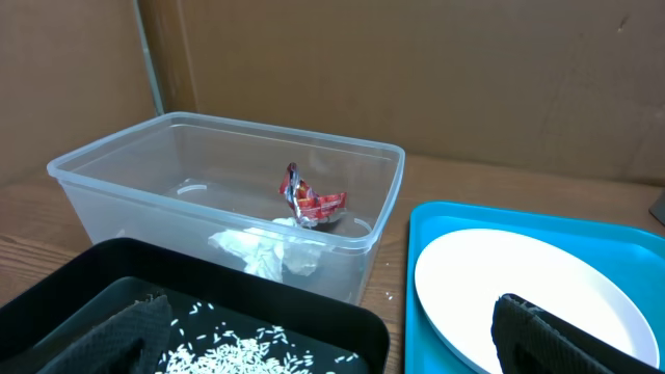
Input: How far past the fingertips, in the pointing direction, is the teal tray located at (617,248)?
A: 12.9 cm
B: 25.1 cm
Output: B
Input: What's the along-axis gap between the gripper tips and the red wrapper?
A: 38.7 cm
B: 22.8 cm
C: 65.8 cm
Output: B
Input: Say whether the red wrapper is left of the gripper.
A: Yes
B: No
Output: A
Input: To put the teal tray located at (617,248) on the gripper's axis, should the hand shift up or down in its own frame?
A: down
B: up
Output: A
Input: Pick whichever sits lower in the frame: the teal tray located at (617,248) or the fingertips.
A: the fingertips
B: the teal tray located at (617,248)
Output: A
